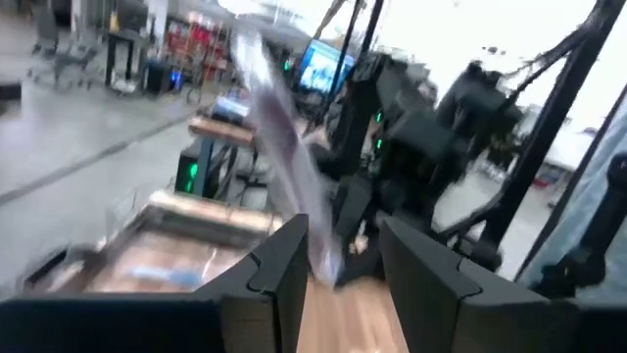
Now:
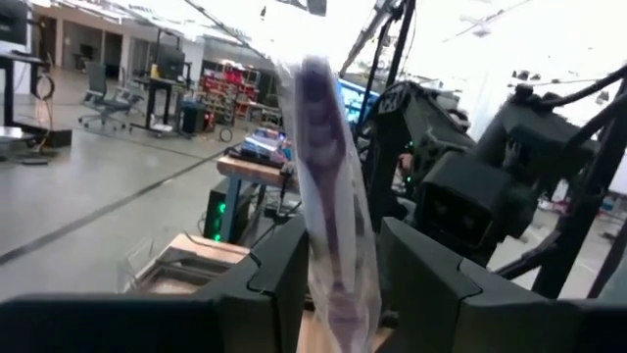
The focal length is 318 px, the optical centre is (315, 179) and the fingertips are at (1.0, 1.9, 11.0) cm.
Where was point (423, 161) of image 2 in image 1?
[390, 124]
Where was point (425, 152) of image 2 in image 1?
[393, 116]
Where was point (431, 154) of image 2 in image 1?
[397, 117]
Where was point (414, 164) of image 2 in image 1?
[383, 127]
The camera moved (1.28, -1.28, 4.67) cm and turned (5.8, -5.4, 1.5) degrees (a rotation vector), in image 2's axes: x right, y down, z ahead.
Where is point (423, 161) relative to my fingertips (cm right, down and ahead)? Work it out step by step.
Same point in image 1: (390, 124)
Lens distortion: small
Without the rotation = (390, 124) rotated by (-5.8, 5.4, -1.5) degrees = (420, 153)
Disparity in y = 153 - 161 = -8 px, too small to triangulate
Estimated depth: about 32.7 cm
Right of the camera = (x - centre x) * depth / focal length = (423 - 315) * 32.7 / 318 = 11.1 cm
Down from the camera = (y - centre y) * depth / focal length = (161 - 179) * 32.7 / 318 = -1.9 cm
Offset = (right, down, depth) - fingertips = (11.1, -1.9, 32.7) - (1.0, 1.9, 11.0) = (10.1, -3.8, 21.7) cm
Between the fingers? no
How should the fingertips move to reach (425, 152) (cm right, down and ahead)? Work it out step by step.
Same point in image 1: (393, 116)
Lens distortion: small
Without the rotation = (393, 116) rotated by (-5.8, 5.4, -1.5) degrees = (423, 145)
Disparity in y = 145 - 152 = -7 px, too small to triangulate
Estimated depth: about 33.3 cm
Right of the camera = (x - centre x) * depth / focal length = (425 - 315) * 33.3 / 318 = 11.5 cm
Down from the camera = (y - centre y) * depth / focal length = (152 - 179) * 33.3 / 318 = -2.8 cm
Offset = (right, down, depth) - fingertips = (11.5, -2.8, 33.3) - (1.0, 1.9, 11.0) = (10.5, -4.7, 22.3) cm
Between the fingers? no
